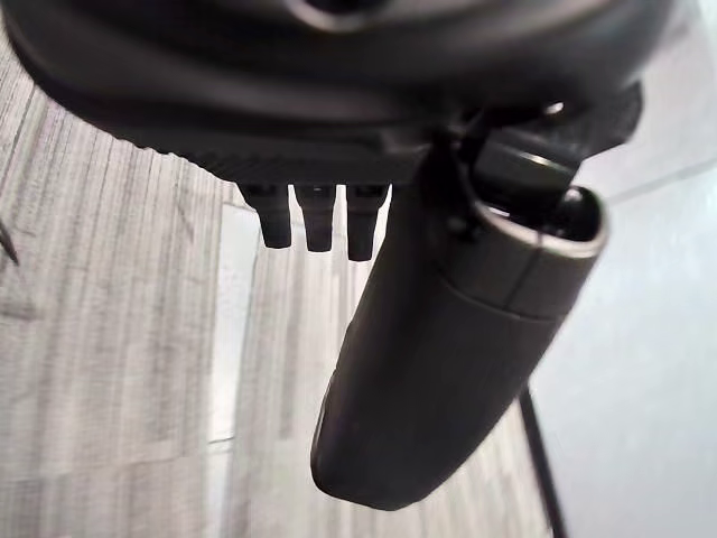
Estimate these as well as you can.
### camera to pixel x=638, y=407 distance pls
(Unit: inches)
38.5 in

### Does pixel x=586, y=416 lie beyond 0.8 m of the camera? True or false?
true

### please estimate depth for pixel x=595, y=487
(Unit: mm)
1024 mm

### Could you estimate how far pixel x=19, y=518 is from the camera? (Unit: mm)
412 mm

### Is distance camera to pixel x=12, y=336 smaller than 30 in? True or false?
true

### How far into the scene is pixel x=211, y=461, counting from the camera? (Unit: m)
0.564 m

